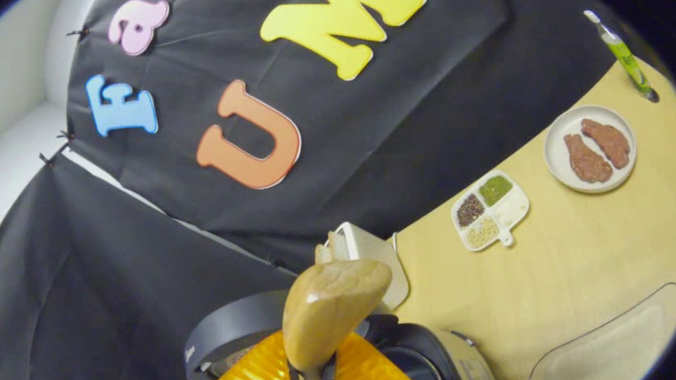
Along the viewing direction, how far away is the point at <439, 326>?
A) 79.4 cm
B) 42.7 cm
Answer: B
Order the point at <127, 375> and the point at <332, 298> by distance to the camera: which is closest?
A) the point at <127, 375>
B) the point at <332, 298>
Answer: B
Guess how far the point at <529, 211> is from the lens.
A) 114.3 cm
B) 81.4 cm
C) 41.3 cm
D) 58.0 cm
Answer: C
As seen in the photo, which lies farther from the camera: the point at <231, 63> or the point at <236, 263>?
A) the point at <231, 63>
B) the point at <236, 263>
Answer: B
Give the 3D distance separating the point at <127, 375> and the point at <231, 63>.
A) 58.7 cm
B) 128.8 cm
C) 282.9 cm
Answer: B
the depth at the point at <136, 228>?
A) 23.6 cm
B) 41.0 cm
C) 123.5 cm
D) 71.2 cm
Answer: D
